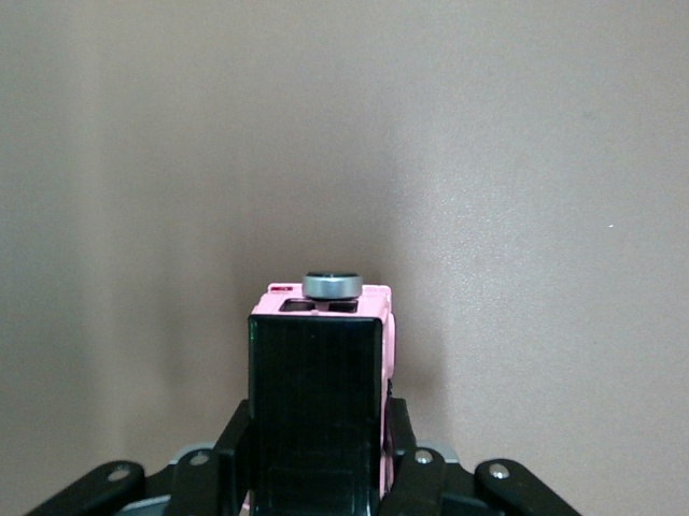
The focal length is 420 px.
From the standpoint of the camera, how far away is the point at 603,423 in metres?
0.17

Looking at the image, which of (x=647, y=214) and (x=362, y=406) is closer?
(x=362, y=406)

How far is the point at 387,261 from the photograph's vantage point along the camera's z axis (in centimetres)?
17.6

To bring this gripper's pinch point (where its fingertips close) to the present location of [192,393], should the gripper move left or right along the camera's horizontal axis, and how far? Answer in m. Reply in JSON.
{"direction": "left", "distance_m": 0.059}

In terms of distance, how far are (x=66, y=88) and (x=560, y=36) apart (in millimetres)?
211

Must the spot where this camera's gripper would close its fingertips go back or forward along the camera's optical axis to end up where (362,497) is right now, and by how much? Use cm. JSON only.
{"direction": "back", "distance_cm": 4.4}

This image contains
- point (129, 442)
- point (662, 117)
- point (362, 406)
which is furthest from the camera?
point (129, 442)

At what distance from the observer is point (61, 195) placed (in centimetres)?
18.4

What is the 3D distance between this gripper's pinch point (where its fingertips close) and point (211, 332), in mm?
61

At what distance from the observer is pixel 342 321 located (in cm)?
11.9

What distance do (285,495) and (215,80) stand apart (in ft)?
0.53

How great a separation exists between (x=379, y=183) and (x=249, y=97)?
67mm

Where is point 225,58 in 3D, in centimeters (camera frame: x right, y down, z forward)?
(-5.2, -8.7, 17.7)

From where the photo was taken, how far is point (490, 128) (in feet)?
0.56

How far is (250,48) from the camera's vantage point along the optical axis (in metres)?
0.18

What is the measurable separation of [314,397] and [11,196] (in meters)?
0.17

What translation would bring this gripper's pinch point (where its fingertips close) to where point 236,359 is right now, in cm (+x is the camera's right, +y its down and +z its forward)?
(-3.8, -2.0, 1.8)

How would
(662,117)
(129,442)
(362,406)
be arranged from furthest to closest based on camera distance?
(129,442) → (662,117) → (362,406)

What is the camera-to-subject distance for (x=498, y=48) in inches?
6.66

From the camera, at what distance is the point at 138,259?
0.18 metres

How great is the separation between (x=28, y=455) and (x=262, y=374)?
5.92 inches

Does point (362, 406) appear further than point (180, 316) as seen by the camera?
No

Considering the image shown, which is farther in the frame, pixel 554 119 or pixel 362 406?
pixel 554 119

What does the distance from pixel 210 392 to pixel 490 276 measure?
0.13 metres

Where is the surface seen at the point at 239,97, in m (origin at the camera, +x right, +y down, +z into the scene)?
(-0.046, -0.071, 0.177)

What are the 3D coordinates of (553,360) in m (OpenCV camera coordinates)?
(0.086, 0.041, 0.173)

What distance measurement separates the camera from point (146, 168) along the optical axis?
18.1 cm
